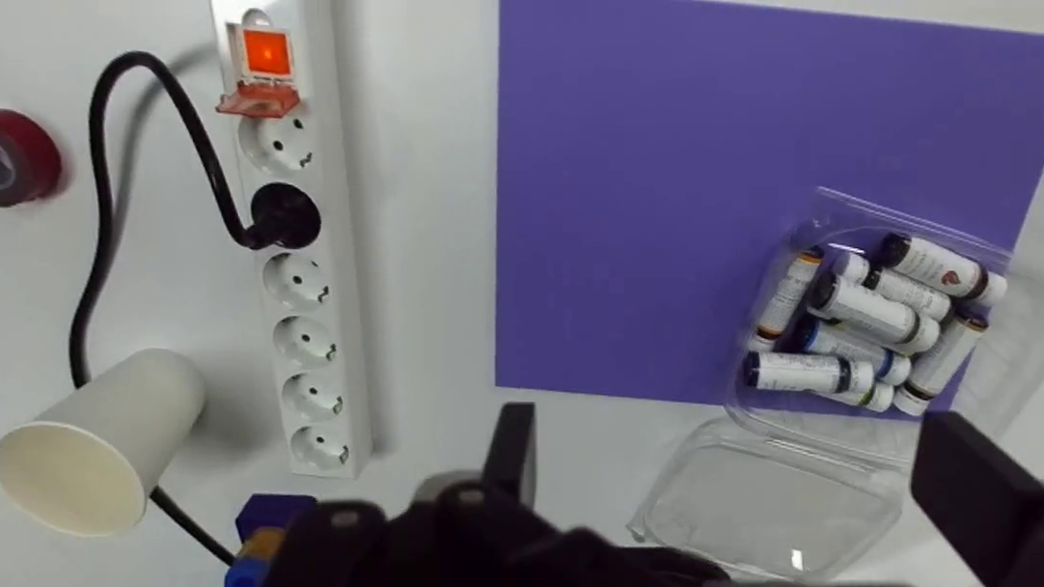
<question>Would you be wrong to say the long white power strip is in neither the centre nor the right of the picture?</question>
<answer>no</answer>
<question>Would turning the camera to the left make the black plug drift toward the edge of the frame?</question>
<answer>no</answer>
